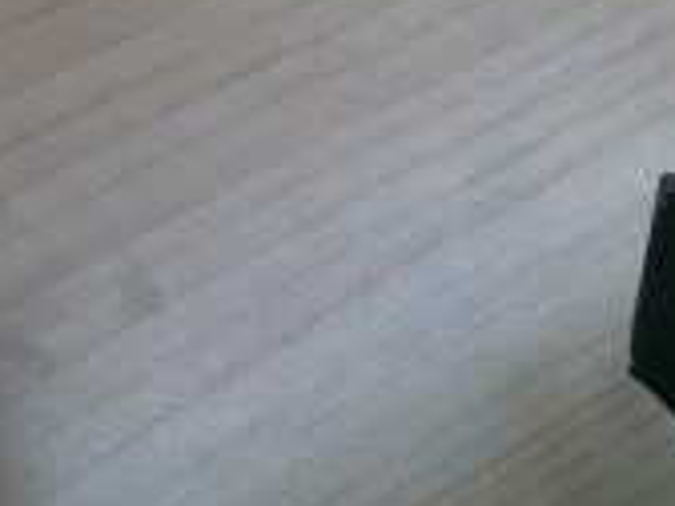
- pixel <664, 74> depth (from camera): 0.140 m
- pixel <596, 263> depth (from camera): 0.128 m
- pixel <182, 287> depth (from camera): 0.118 m
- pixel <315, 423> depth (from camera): 0.114 m
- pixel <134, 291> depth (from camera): 0.117 m
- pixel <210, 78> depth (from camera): 0.130 m
